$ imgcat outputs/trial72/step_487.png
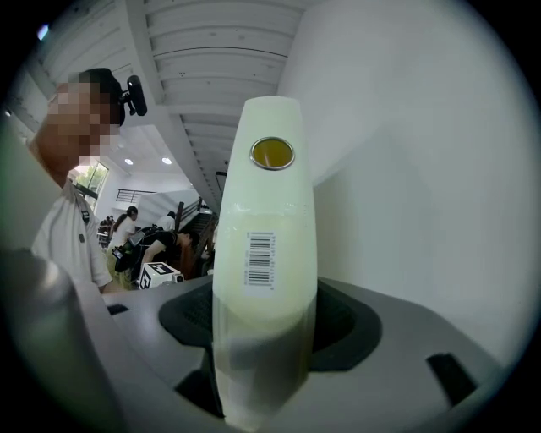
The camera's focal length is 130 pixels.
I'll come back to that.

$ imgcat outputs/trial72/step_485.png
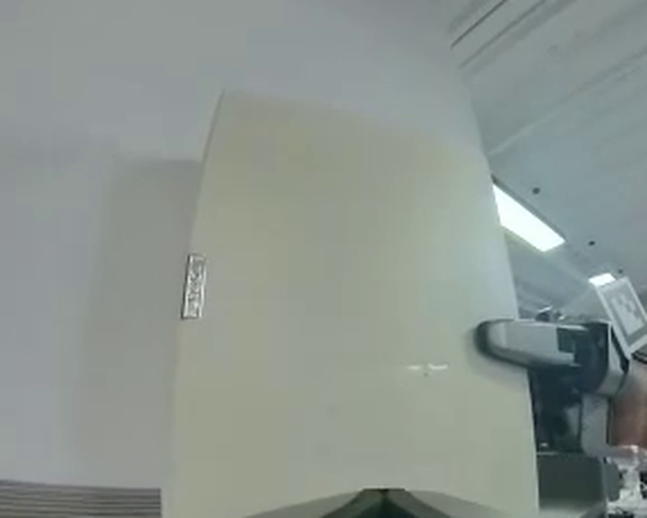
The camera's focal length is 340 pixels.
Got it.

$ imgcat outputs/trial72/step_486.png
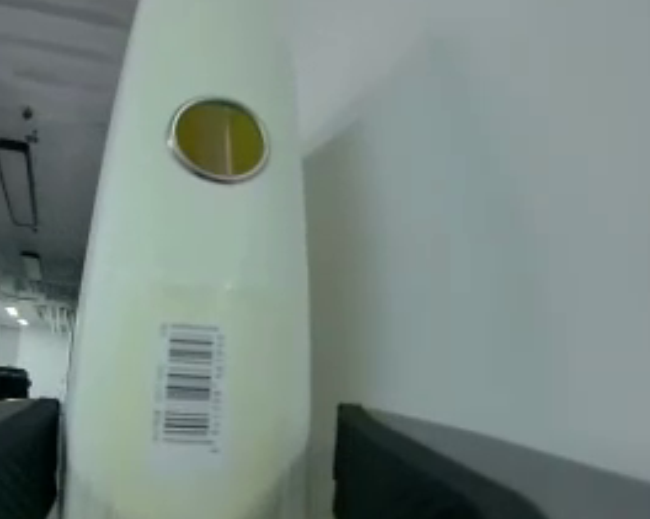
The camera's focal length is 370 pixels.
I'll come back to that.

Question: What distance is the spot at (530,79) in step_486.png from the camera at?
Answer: about 0.12m

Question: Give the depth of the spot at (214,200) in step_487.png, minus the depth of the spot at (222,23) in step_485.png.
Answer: 3.55m

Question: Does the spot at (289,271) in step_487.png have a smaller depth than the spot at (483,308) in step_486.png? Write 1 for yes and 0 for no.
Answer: 1

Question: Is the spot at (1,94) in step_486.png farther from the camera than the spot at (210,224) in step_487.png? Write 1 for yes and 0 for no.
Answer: 0

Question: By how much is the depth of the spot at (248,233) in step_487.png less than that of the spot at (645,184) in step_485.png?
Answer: 1.81m

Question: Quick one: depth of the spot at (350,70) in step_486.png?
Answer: about 0.20m

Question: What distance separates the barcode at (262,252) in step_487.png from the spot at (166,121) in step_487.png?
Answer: about 1.92m

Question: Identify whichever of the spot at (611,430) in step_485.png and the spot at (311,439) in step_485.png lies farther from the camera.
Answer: the spot at (611,430) in step_485.png

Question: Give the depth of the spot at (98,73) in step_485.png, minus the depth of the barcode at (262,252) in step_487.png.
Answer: 0.22m

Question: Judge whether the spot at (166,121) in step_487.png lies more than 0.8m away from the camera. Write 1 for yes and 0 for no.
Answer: 1

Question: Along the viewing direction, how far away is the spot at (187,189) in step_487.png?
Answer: about 5.38m

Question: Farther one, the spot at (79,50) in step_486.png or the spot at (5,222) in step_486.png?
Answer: the spot at (5,222) in step_486.png

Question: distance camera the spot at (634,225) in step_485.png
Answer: about 2.33m

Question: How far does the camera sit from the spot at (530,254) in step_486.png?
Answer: about 0.13m

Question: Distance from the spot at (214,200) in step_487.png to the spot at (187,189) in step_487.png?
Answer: about 2.65m

